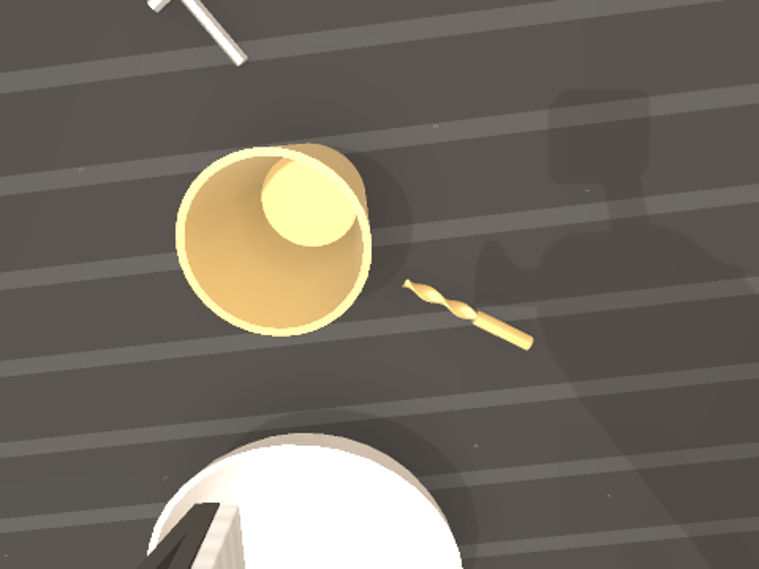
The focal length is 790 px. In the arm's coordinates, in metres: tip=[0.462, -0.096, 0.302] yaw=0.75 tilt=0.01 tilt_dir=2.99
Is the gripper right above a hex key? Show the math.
Hex key: at (209, 26)
Spot straight below the gripper: (476, 145)
Gap right in the image ≈ -0.114 m
Gap up in the image ≈ 0.053 m
Image right, in the arm's axes = (cos(yaw), sin(yaw)) = (cos(0.75), sin(0.75)) = (0.732, 0.682)
Image up, in the arm's axes = (-sin(yaw), cos(yaw)) = (-0.682, 0.732)
Move = gap right × image right + gap up × image up = -0.114 × (0.732, 0.682) + 0.053 × (-0.682, 0.732) = (-0.120, -0.039) m
Goal = tip + move = (0.462, -0.096) + (-0.120, -0.039) = (0.342, -0.135) m
Distance to move = √((-0.120)² + (-0.039)²) = 0.126 m
Lined up (within 0.02 m)? 0.126 ≥ 0.02, so no
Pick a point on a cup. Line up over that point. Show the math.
Cup: at (277, 237)
Spot straight below the gripper: (476, 145)
Gap right in the image ≈ -0.091 m
Gap up in the image ≈ -0.040 m
Image right, in the arm's axes = (cos(yaw), sin(yaw)) = (cos(0.75), sin(0.75)) = (0.732, 0.682)
Image up, in the arm's axes = (-sin(yaw), cos(yaw)) = (-0.682, 0.732)
Move = gap right × image right + gap up × image up = -0.091 × (0.732, 0.682) + (-0.040) × (-0.682, 0.732) = (-0.039, -0.091) m
Goal = tip + move = (0.462, -0.096) + (-0.039, -0.091) = (0.423, -0.187) m
Distance to move = √((-0.039)² + (-0.091)²) = 0.099 m
Already lined up (within 0.02 m)? 0.099 ≥ 0.02, so no
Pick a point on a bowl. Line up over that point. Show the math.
Bowl: at (321, 506)
Spot straight below the gripper: (476, 145)
Gap right in the image ≈ -0.080 m
Gap up in the image ≈ -0.187 m
Image right, in the arm's axes = (cos(yaw), sin(yaw)) = (cos(0.75), sin(0.75)) = (0.732, 0.682)
Image up, in the arm's axes = (-sin(yaw), cos(yaw)) = (-0.682, 0.732)
Move = gap right × image right + gap up × image up = -0.080 × (0.732, 0.682) + (-0.187) × (-0.682, 0.732) = (0.069, -0.191) m
Goal = tip + move = (0.462, -0.096) + (0.069, -0.191) = (0.531, -0.287) m
Distance to move = √(0.069² + (-0.191)²) = 0.203 m
Already lined up (within 0.02 m)? 0.203 ≥ 0.02, so no
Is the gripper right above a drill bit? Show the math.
Drill bit: at (473, 315)
Spot straight below the gripper: (476, 145)
Gap right in the image ≈ -0.001 m
Gap up in the image ≈ -0.079 m
Image right, in the arm's axes = (cos(yaw), sin(yaw)) = (cos(0.75), sin(0.75)) = (0.732, 0.682)
Image up, in the arm's axes = (-sin(yaw), cos(yaw)) = (-0.682, 0.732)
Move = gap right × image right + gap up × image up = -0.001 × (0.732, 0.682) + (-0.079) × (-0.682, 0.732) = (0.053, -0.059) m
Goal = tip + move = (0.462, -0.096) + (0.053, -0.059) = (0.515, -0.155) m
Distance to move = √(0.053² + (-0.059)²) = 0.079 m
Lined up (within 0.02 m)? 0.079 ≥ 0.02, so no
